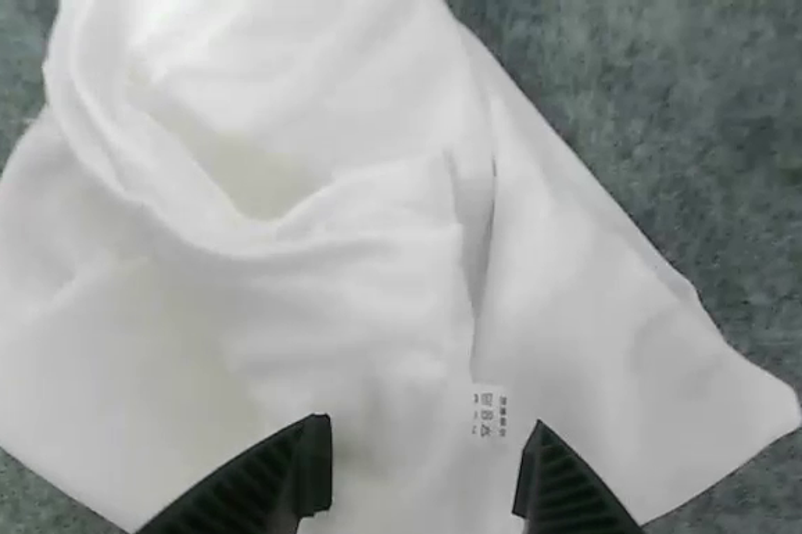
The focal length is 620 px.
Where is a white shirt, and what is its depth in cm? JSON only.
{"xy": [262, 278], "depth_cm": 12.8}
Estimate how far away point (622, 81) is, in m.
0.14
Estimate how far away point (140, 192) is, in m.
0.13
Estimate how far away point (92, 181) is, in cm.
13.0
